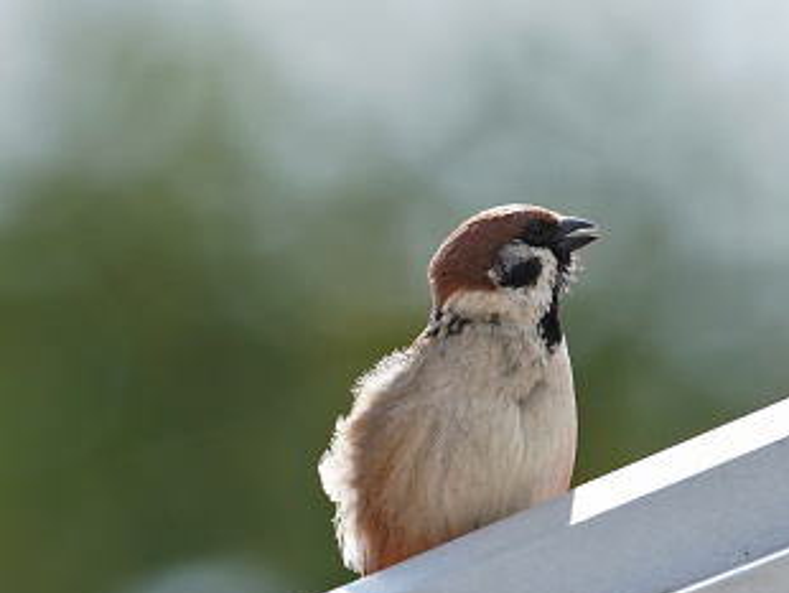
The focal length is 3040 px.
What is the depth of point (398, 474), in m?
0.573
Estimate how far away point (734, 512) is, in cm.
40.3
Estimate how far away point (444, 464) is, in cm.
56.8
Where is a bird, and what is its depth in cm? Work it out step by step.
Pixel: (464, 395)
Edge pixels: (370, 573), (558, 215)
Size in the image = sqrt((558 - 370)^2 + (573 - 215)^2) = 404 px
Real size ≈ 7.8 cm
Depth = focal length * real size / size in the image = 3040 * 7.8 / 404 = 58.7 cm
